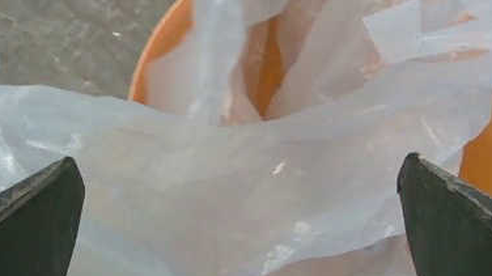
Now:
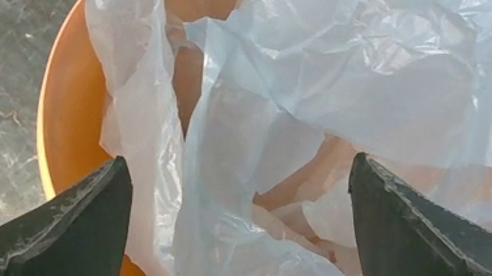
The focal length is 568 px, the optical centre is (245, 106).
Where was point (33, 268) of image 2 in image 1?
on the gripper
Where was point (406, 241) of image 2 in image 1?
on the gripper
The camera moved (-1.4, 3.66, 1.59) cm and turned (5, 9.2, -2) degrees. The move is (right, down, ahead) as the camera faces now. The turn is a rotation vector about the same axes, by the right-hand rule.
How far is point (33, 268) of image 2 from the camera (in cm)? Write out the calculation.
Same point in image 1: it moves with the camera, so can't triangulate
Depth ≈ 8.1 cm
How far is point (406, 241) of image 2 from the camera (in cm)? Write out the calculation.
Same point in image 1: it moves with the camera, so can't triangulate
Depth ≈ 9.8 cm
